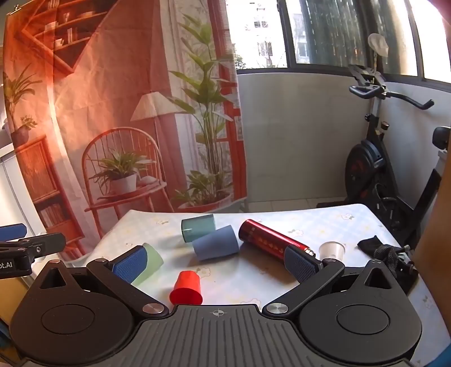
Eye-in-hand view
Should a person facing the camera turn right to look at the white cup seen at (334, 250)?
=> no
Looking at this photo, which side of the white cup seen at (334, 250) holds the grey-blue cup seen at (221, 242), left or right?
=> left
